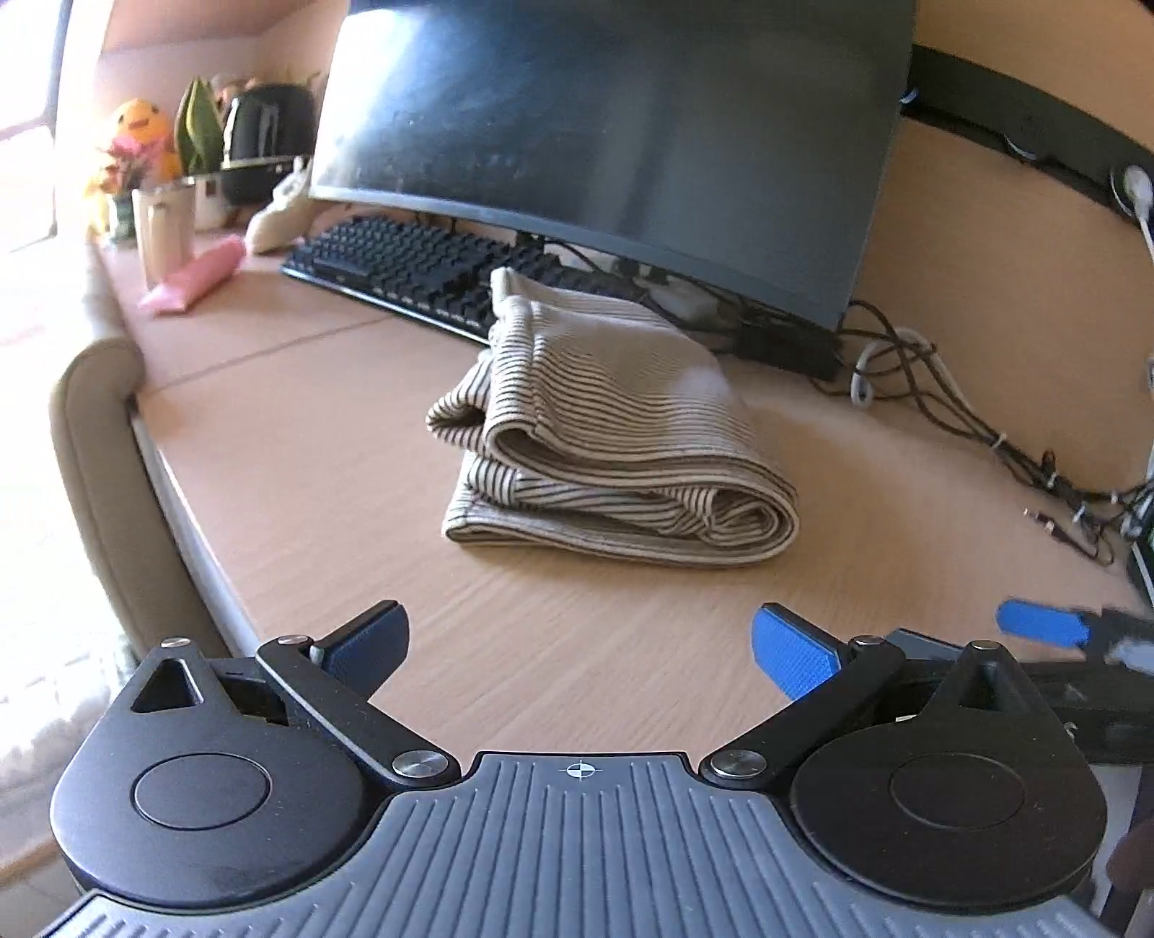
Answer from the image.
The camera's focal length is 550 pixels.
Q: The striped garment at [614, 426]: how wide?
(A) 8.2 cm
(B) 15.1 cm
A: B
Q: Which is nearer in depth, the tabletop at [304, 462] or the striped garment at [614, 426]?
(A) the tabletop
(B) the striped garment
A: B
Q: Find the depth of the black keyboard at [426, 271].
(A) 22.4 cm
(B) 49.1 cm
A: B
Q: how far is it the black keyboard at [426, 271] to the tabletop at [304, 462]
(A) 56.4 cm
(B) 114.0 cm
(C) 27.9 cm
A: C
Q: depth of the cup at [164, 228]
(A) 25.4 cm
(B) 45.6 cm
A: B
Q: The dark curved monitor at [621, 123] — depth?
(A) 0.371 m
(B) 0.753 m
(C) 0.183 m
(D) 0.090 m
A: A
